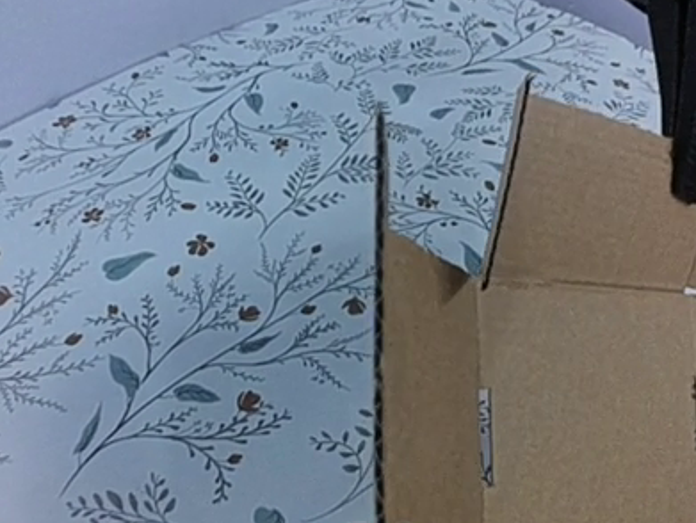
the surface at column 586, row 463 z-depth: 18.2 centimeters
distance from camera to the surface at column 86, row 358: 29.5 centimeters
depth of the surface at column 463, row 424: 15.3 centimeters
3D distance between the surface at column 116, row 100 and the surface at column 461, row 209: 29.3 centimeters
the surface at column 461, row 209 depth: 37.8 centimeters
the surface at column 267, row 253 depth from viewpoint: 34.9 centimeters
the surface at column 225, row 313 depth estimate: 31.8 centimeters
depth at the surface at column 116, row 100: 46.3 centimeters
